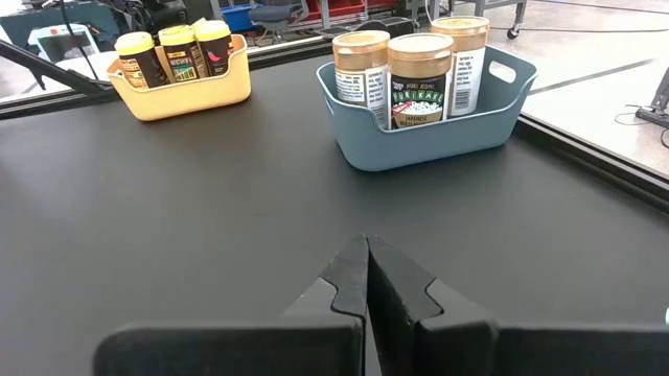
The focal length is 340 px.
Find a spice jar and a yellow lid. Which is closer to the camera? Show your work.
Spice jar: pixel (419, 51), depth ≈ 28.5 cm
Yellow lid: pixel (133, 43), depth ≈ 46.3 cm
Comparison: 28.5 < 46.3
Answer: spice jar
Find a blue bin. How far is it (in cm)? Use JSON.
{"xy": [240, 21], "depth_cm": 355.8}
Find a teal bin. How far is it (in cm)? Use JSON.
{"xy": [379, 149], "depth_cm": 31.9}
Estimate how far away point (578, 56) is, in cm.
301.1
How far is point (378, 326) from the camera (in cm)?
8.8
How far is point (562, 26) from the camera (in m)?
3.847
